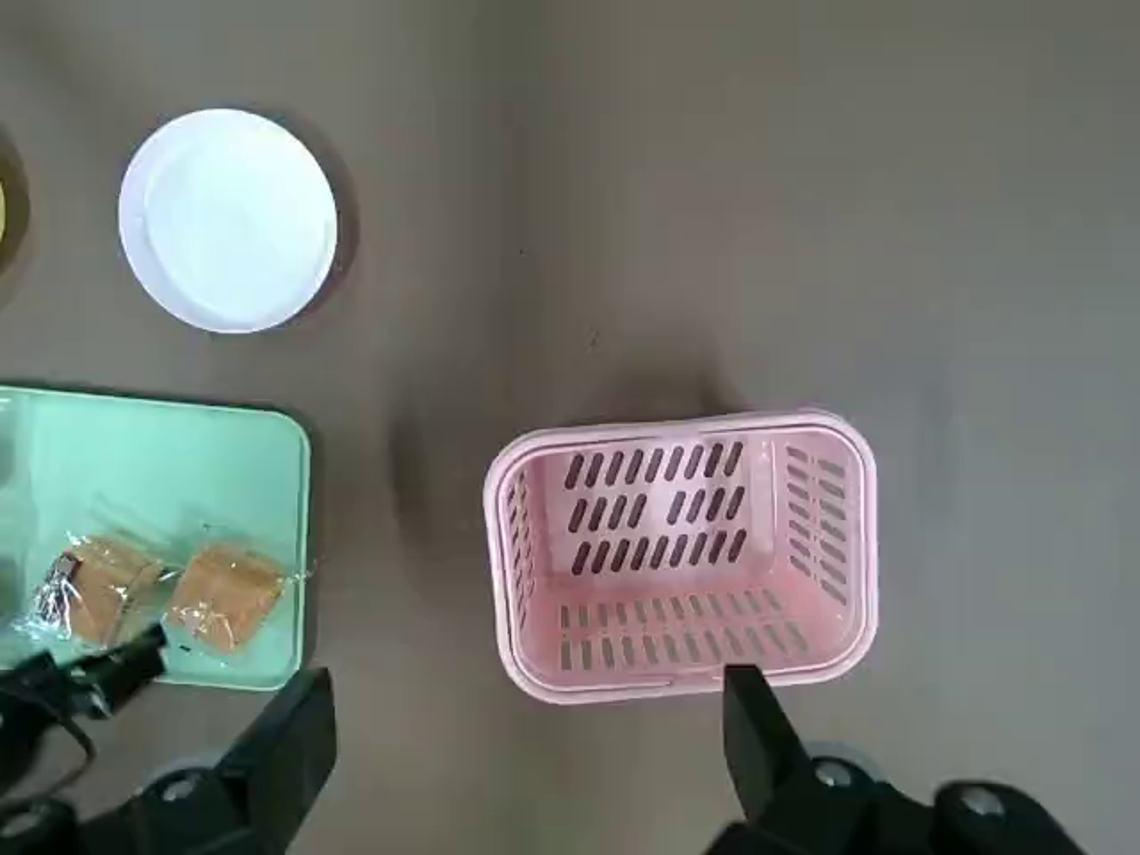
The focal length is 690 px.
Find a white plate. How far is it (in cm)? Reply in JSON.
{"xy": [227, 205], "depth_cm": 59.1}
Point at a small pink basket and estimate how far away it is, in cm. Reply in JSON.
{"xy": [663, 553], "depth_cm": 64.4}
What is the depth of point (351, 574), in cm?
64.3
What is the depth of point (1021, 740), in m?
0.674
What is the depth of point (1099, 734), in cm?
67.4
